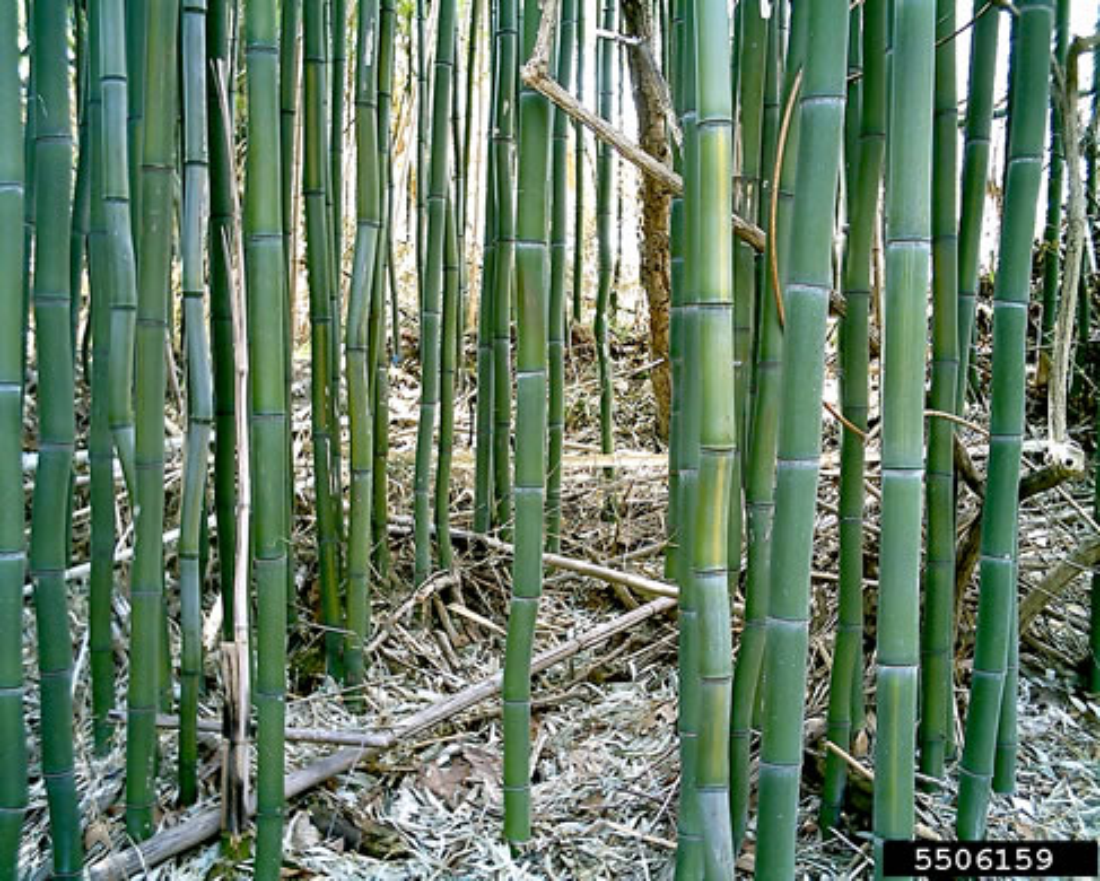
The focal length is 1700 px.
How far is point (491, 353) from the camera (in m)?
4.51
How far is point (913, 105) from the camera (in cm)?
287.4
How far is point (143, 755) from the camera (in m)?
3.43
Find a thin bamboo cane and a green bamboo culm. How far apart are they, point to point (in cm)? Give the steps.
Thin bamboo cane: pixel (448, 382), depth ~ 453.6 cm
Green bamboo culm: pixel (484, 326), depth ~ 453.3 cm
Difference in the image plane ~ 17.8 cm
Depth difference = 453.6 - 453.3 = 0.3 cm
Total distance = sqrt(difference in the image plane**2 + depth difference**2) = sqrt(17.8**2 + 0.3**2) = 17.8 cm
